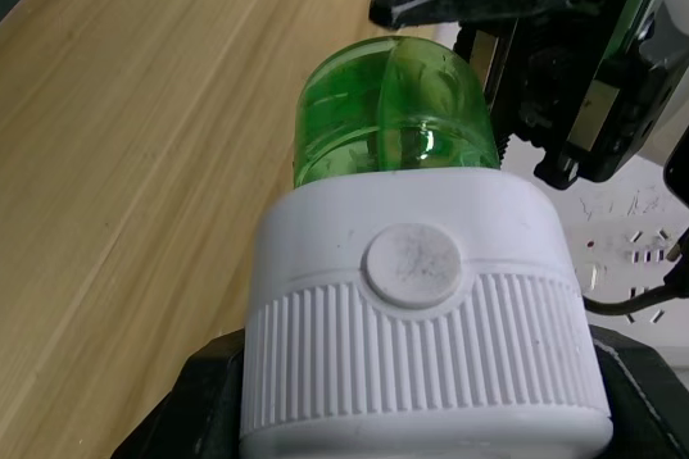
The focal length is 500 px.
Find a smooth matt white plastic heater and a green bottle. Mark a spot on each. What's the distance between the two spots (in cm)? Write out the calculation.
Smooth matt white plastic heater: pixel (420, 354), depth ≈ 6.2 cm
Green bottle: pixel (394, 104), depth ≈ 9.4 cm
Offset in the image plane ≈ 4.2 cm
Depth offset = 9.4 − 6.2 = 3.2 cm
Distance = √(offset in the image plane² + depth offset²) = √(4.2² + 3.2²) = 5.3 cm
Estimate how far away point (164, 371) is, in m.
0.296
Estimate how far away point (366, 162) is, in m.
0.089
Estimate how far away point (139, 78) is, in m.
0.291
